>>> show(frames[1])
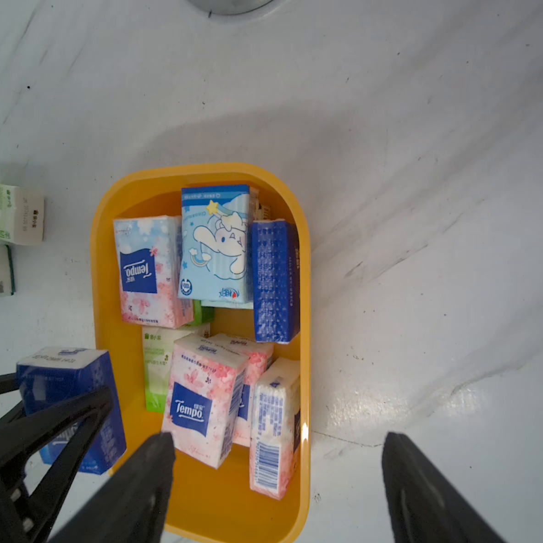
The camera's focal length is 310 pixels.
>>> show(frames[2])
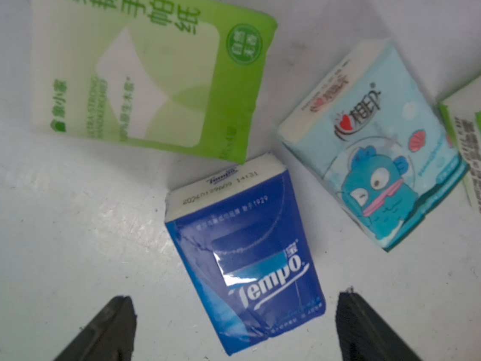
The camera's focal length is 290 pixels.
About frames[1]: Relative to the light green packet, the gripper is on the right.
